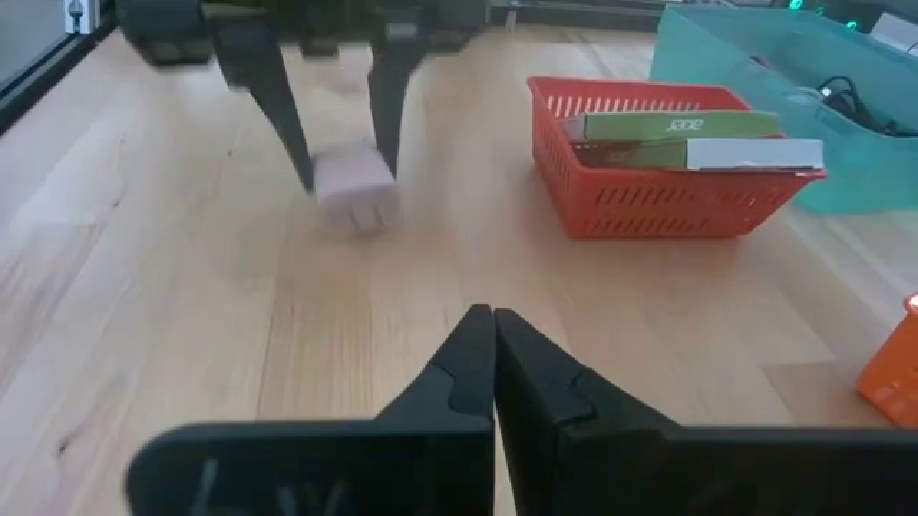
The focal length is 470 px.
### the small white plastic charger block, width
42 millimeters

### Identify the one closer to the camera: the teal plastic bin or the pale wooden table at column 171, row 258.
the pale wooden table

